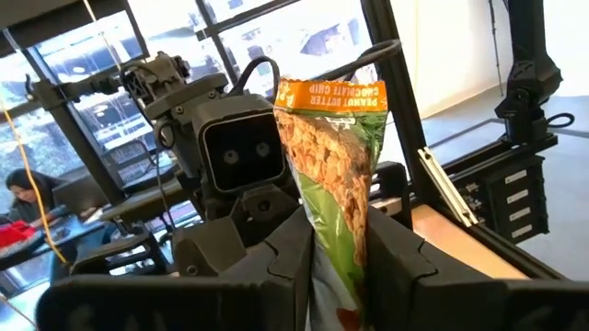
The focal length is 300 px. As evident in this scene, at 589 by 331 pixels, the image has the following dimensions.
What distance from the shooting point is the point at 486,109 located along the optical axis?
283.7cm

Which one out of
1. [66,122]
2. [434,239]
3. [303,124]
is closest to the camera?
[303,124]

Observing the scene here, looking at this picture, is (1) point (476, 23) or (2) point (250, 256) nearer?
(2) point (250, 256)

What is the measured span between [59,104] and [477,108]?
327.9cm

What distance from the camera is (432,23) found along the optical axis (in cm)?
295.0

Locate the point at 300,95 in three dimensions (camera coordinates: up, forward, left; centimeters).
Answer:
(2.2, 9.0, -0.1)

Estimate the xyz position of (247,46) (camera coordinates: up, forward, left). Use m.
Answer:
(1.206, 2.928, 0.495)

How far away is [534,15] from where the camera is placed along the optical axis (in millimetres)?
541

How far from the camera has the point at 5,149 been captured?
263.4 cm

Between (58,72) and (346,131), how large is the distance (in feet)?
10.545

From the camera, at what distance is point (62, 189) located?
188.6 centimetres

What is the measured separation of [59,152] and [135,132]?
69.3cm

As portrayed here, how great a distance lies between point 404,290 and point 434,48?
11.505 feet

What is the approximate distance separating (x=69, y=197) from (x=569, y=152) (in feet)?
10.556

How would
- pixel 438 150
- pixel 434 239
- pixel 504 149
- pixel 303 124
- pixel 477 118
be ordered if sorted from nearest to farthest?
1. pixel 303 124
2. pixel 434 239
3. pixel 504 149
4. pixel 438 150
5. pixel 477 118

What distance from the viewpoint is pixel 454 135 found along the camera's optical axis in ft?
8.631

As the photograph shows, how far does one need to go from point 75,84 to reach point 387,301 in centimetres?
104.4

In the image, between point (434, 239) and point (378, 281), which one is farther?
point (434, 239)

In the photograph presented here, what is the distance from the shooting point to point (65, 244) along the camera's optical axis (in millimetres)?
1565

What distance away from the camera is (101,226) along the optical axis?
162.7 centimetres

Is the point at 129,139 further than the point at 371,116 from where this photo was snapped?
Yes

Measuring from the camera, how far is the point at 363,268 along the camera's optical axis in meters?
0.087

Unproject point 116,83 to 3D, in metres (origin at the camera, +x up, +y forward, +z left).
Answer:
(0.289, 0.997, 0.610)
